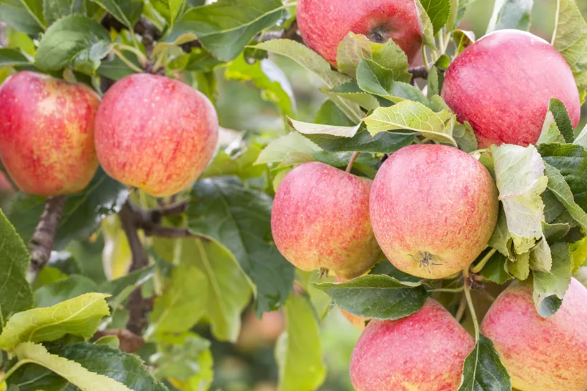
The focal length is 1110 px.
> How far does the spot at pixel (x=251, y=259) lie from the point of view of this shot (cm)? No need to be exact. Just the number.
77
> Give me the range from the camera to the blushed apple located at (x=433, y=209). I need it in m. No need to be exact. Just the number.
0.58
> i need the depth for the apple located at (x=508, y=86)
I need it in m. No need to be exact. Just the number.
0.62
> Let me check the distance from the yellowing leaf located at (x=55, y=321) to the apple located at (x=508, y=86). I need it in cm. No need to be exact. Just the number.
29
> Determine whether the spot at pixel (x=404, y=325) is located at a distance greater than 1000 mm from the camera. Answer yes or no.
no
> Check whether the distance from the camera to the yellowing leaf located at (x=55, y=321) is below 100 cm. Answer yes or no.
yes
